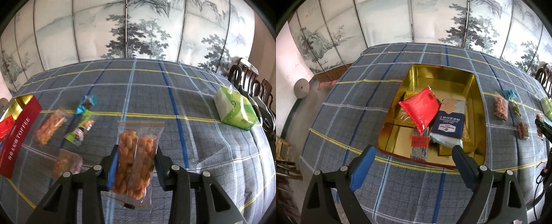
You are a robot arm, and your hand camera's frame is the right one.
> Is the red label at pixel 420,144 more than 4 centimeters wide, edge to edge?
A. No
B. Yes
A
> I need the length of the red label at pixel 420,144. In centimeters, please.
2.8 centimeters
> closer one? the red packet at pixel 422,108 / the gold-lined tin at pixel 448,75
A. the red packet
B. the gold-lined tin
A
